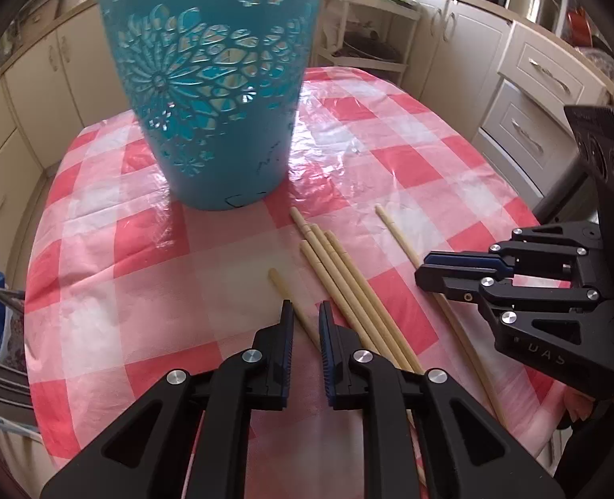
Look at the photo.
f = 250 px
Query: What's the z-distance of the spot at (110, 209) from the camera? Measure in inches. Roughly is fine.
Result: Approx. 6 in
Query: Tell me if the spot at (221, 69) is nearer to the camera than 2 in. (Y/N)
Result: N
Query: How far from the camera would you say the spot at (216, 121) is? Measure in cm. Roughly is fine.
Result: Approx. 10 cm
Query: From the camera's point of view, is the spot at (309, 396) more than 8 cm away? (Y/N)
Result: Y
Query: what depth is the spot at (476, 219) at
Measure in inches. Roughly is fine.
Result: Approx. 7 in
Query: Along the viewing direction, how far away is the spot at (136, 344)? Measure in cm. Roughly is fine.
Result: Approx. 10 cm
